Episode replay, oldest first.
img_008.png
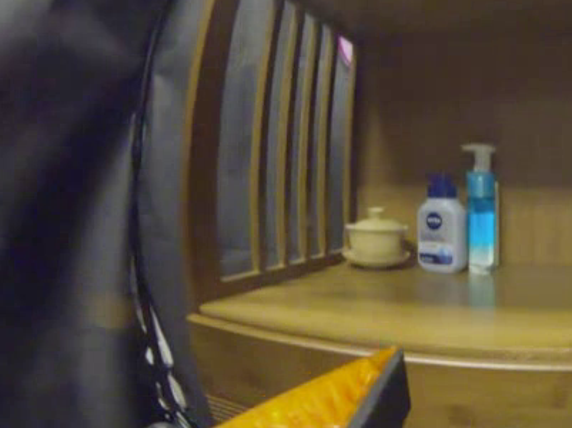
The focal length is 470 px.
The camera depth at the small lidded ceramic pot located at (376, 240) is 23.4 inches.
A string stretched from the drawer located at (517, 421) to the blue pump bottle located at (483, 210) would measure 13.9 inches.
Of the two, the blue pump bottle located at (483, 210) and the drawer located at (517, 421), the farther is the blue pump bottle.
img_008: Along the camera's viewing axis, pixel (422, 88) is 25.6 inches out.
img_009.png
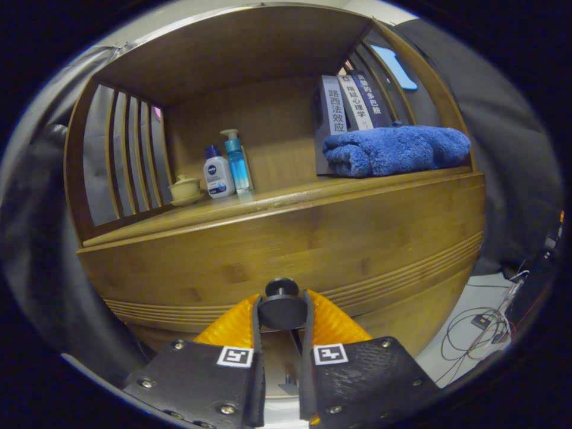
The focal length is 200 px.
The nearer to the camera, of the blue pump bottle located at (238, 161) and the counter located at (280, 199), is the counter.
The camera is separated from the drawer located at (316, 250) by 6.3 inches.
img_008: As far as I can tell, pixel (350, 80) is 27.0 inches from the camera.
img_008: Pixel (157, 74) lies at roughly 32.6 inches from the camera.
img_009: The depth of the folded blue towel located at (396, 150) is 6.3 inches.
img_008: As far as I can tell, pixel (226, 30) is 17.5 inches from the camera.
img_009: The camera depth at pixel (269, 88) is 17.9 inches.
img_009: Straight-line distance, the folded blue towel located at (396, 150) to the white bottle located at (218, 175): 14.5 inches.
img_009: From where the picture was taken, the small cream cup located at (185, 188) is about 16.1 inches away.
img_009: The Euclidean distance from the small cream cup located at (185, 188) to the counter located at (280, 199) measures 13.4 inches.
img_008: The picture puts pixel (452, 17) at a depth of 20.8 inches.
